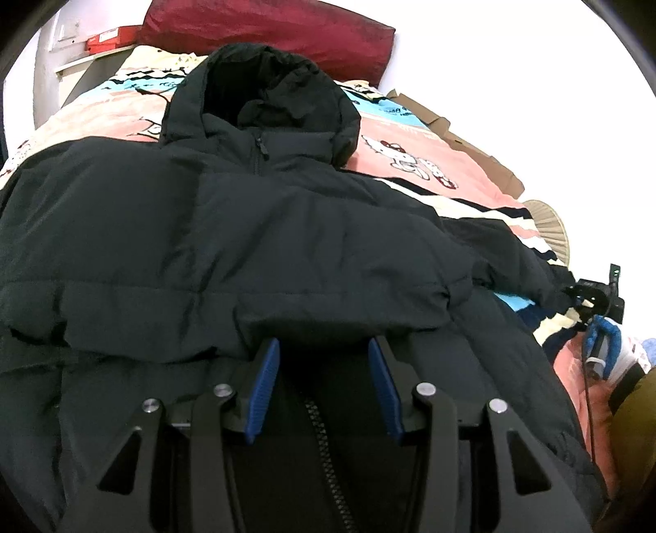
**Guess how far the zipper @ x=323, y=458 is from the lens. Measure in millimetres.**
94 millimetres

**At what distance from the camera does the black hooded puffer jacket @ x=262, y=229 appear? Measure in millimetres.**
145 millimetres

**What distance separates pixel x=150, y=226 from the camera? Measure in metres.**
0.11 metres

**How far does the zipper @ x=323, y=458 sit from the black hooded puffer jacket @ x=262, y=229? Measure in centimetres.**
13 centimetres

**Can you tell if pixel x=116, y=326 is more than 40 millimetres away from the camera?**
yes

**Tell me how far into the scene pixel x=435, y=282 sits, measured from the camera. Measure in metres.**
0.17 metres

